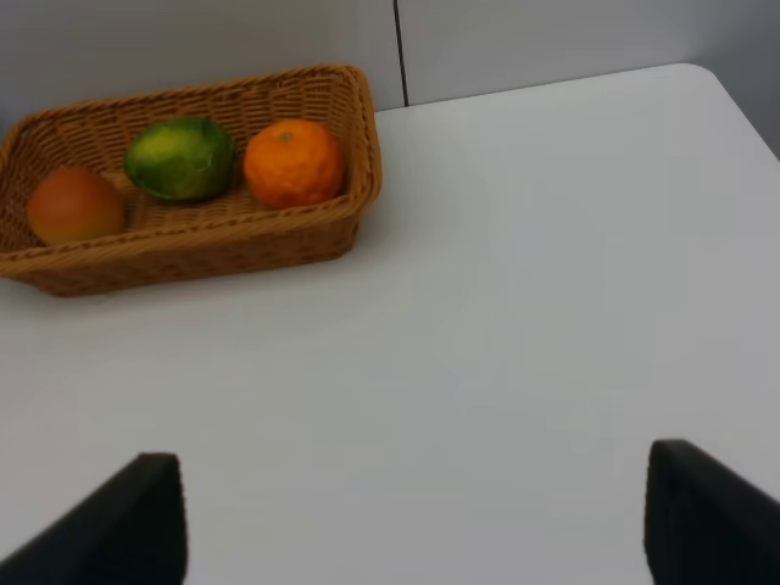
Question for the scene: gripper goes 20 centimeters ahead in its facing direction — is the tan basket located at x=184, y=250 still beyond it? yes
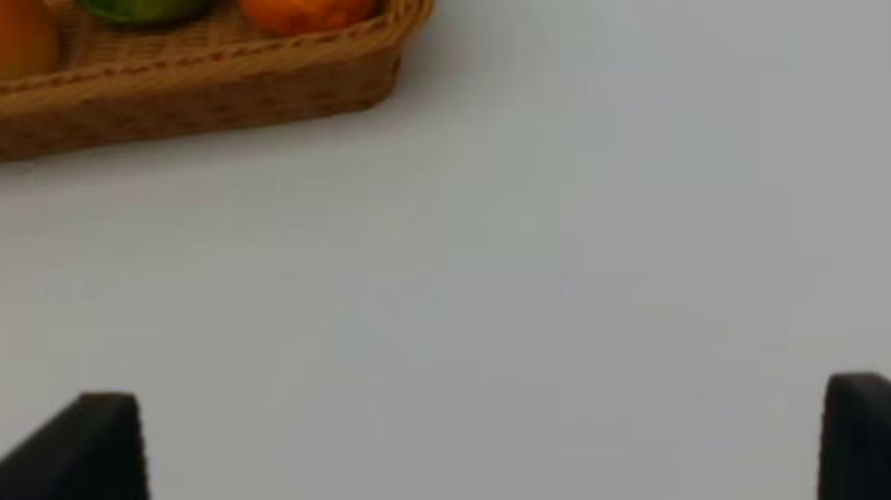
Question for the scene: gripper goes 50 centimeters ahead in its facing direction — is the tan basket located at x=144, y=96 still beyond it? no
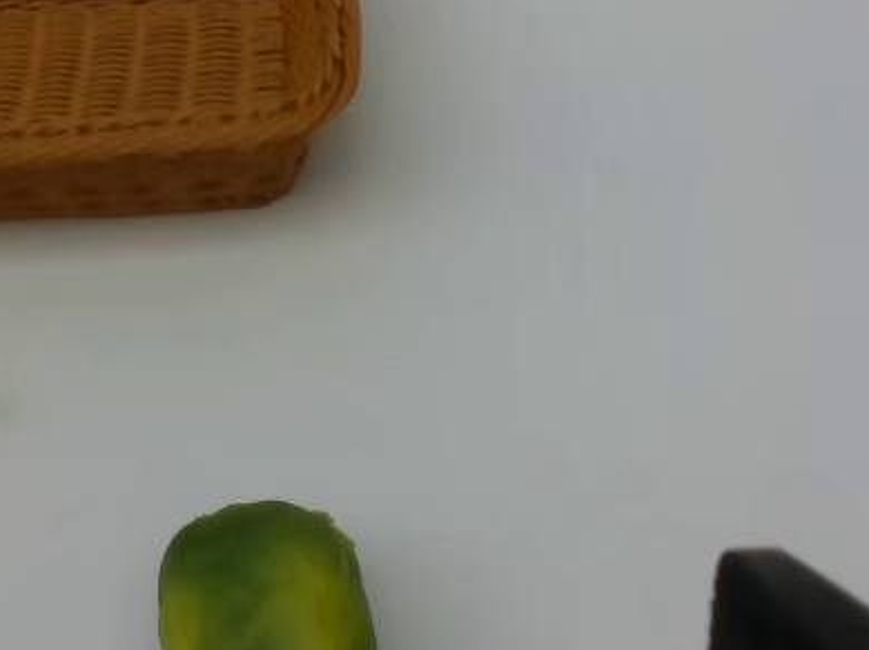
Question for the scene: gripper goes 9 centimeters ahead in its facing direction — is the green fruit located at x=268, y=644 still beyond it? yes
